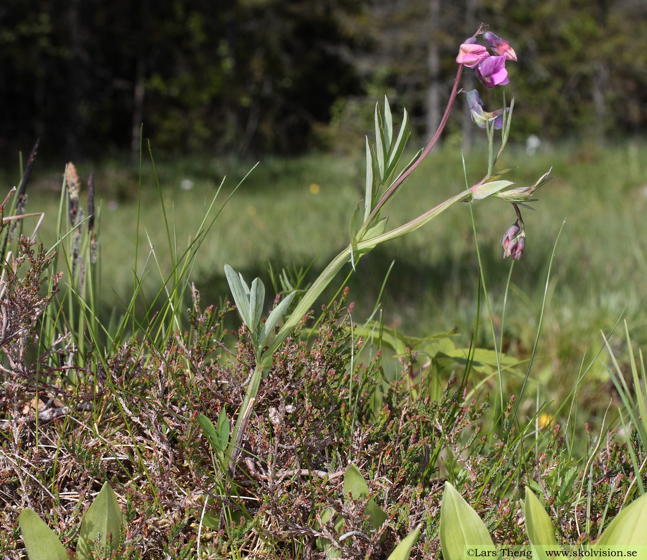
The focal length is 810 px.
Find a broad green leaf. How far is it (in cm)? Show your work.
Pixel: (398, 145)
Opposite edges: (388, 175), (408, 113)
Size in the image = sqrt((408 - 388)^2 + (175 - 113)^2) = 65 px
True size: about 2.2 cm
Depth = focal length * true size / size in the image = 810 * 2.2 / 65 = 27.4 cm
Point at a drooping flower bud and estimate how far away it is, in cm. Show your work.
Pixel: (514, 241)
Opposite edges: (512, 258), (517, 220)
Size in the image = sqrt((517 - 512)^2 + (258 - 220)^2) = 38 px
True size: about 1.3 cm
Depth = focal length * true size / size in the image = 810 * 1.3 / 38 = 27.7 cm
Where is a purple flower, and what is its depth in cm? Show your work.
Pixel: (482, 113)
Opposite edges: (466, 94), (501, 127)
Size in the image = sqrt((501 - 466)^2 + (127 - 94)^2) = 48 px
True size: about 1.7 cm
Depth = focal length * true size / size in the image = 810 * 1.7 / 48 = 28.7 cm
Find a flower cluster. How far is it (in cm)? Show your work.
Pixel: (486, 61)
Opposite edges: (462, 43), (509, 80)
Size in the image = sqrt((509 - 462)^2 + (80 - 43)^2) = 60 px
True size: about 2.0 cm
Depth = focal length * true size / size in the image = 810 * 2.0 / 60 = 27.0 cm
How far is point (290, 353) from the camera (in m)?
0.315
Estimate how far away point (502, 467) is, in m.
0.297
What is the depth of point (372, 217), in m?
0.276
